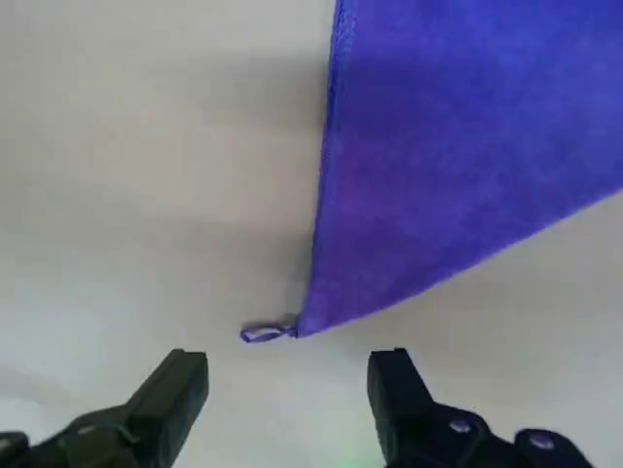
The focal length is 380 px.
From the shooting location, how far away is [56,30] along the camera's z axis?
21.5 cm

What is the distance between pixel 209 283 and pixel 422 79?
0.677 ft

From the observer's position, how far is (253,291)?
11.44 inches

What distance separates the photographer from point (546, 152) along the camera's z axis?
0.206 m

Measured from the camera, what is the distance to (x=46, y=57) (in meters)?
0.223

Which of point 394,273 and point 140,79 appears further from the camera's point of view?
point 394,273

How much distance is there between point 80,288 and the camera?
1.046 feet

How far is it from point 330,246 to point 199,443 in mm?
305

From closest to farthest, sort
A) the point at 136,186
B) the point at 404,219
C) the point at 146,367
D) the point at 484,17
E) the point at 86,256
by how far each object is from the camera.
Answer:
the point at 484,17 < the point at 404,219 < the point at 136,186 < the point at 86,256 < the point at 146,367

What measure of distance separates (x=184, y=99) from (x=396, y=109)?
0.410ft

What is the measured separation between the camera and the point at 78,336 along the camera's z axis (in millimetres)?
353

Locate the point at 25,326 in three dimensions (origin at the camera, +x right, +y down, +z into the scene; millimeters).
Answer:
(-276, 84, 356)

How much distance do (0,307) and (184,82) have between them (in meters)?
0.296

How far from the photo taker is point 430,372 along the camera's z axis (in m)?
0.307

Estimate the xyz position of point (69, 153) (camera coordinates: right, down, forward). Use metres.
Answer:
(-0.167, -0.058, 0.254)

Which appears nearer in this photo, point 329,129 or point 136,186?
point 329,129

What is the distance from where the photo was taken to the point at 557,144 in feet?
0.665

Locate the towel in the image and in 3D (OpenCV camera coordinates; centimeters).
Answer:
[458,166], at (8.3, -4.2, 21.7)
